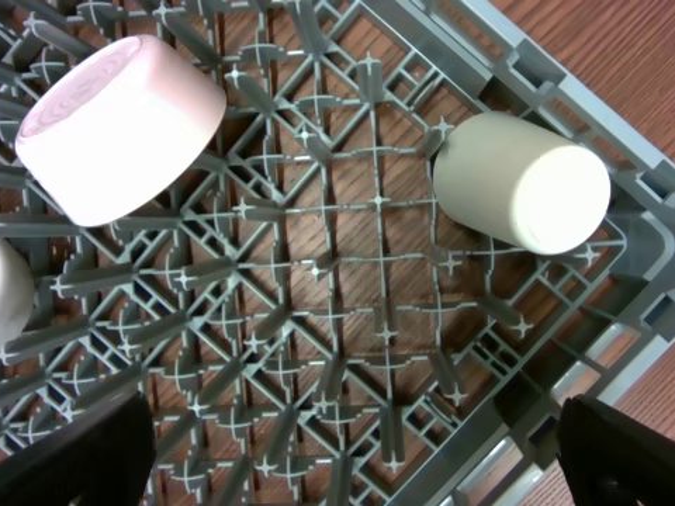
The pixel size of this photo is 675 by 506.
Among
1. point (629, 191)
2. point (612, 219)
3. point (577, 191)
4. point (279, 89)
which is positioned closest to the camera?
point (577, 191)

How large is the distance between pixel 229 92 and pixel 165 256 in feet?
0.43

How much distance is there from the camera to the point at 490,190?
0.24m

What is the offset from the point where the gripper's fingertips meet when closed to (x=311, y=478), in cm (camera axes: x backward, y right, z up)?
(-25.7, -2.3, -14.0)

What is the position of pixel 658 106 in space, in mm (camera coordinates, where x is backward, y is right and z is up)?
(-323, 237, 108)

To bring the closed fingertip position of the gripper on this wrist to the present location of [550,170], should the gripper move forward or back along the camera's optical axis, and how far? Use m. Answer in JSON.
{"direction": "forward", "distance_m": 0.121}

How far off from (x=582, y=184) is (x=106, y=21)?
13.11 inches

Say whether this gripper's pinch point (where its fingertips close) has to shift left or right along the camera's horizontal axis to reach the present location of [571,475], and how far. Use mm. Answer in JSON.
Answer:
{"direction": "right", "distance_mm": 43}

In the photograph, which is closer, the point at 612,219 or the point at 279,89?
the point at 612,219

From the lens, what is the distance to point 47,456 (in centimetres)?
6.7

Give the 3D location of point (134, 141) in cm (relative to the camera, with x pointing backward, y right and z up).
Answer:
(-23.0, -10.1, 5.6)

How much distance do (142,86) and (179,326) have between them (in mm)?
168

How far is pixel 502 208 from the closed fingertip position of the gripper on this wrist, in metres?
0.17

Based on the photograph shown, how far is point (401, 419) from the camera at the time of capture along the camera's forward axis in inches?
12.84

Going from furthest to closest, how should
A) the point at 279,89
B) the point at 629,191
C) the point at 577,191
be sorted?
the point at 279,89
the point at 629,191
the point at 577,191

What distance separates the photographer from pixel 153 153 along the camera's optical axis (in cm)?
23.3

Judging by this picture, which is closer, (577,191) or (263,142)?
(577,191)

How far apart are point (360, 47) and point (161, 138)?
175mm

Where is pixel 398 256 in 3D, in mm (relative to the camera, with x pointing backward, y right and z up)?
(-334, 45, -3)

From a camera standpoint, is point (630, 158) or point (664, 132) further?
point (664, 132)

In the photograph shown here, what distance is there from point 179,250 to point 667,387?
386 mm

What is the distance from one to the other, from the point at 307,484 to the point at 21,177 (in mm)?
310

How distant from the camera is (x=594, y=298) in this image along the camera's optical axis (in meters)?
0.31

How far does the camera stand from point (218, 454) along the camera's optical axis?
35.7 cm

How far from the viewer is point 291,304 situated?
346mm

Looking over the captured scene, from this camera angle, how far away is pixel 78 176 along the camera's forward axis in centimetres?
23.5

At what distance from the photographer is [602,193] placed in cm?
21.3
